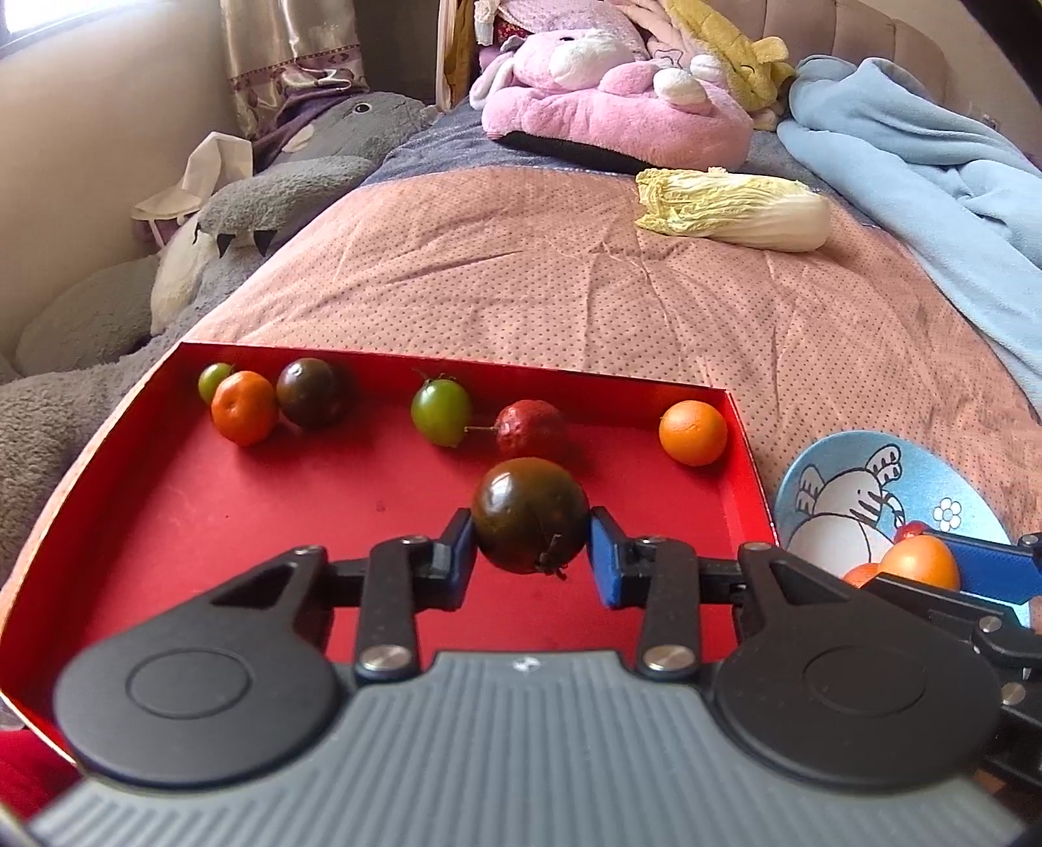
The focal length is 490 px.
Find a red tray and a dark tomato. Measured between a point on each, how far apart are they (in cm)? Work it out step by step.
Red tray: pixel (117, 469), depth ≈ 19.3 cm
Dark tomato: pixel (529, 515), depth ≈ 13.7 cm
Gap across the image ≈ 22.8 cm
Depth gap = 19.3 - 13.7 = 5.6 cm
Straight-line distance = sqrt(gap across the image^2 + depth gap^2) = sqrt(22.8^2 + 5.6^2) = 23.5 cm
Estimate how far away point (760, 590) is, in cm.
7.5
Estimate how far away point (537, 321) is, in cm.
33.3
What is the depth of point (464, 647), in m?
0.175
